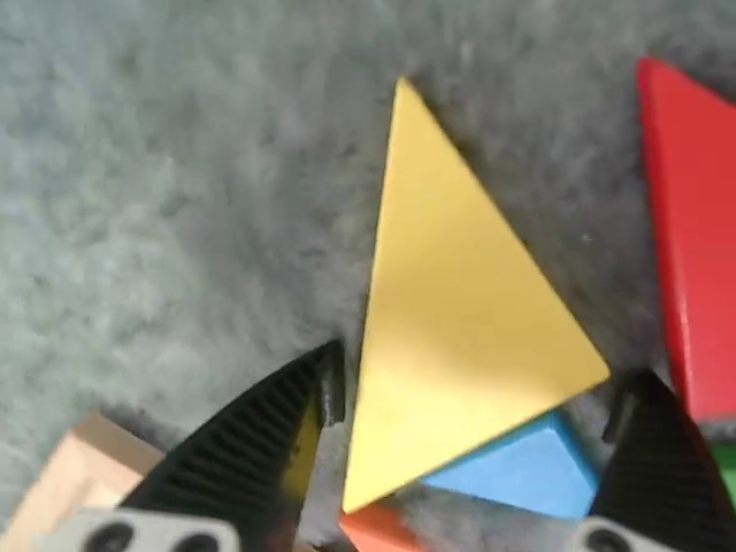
**Depth reading at point (414, 457)? I need it in inches. A rough figure will do.**
5

**How much extra distance from the camera does point (213, 314) have compared with point (373, 25)? I need it in inches. A rough figure will do.**
1

**For the log: distance between point (340, 397) and point (450, 363)? I need it in inches. A rough figure will do.**
1

**Let me know whether point (614, 429) is farther from the camera than 2.3 inches. Write 1 for yes and 0 for no.**
1

**Can you tell how far the yellow triangle @ (459, 309) is from the camera? I need it in inches. A rough figure will do.**
4

**Work out how far point (340, 397) is from the camera's viewpoint. I need it in inches. A rough figure will do.**
5

**Is point (450, 363) out past 10 inches from the camera? Write 1 for yes and 0 for no.**
0

